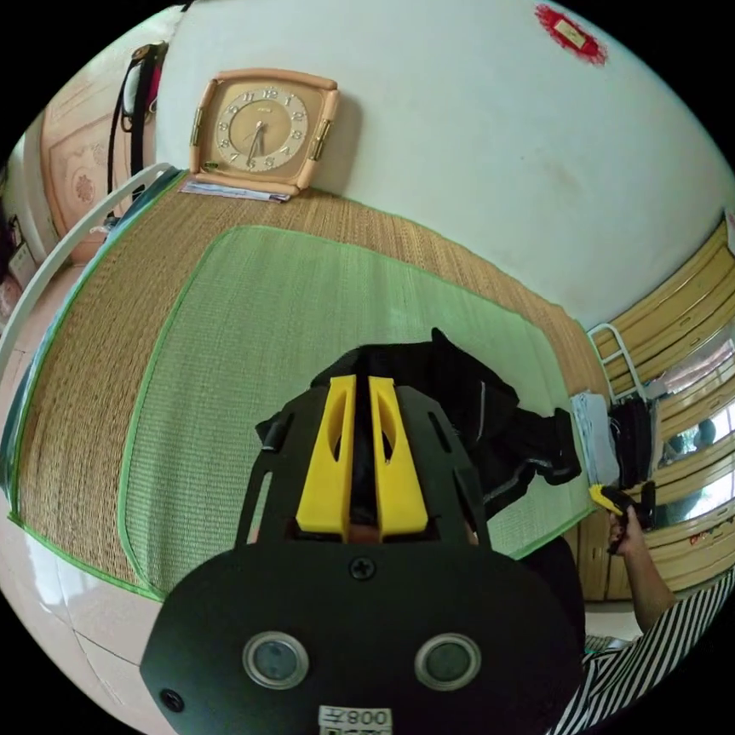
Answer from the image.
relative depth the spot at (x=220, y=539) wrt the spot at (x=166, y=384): -2 in
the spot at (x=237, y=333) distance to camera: 12 in
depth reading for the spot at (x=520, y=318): 27 in
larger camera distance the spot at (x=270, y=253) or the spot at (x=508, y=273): the spot at (x=508, y=273)
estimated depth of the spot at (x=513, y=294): 29 in
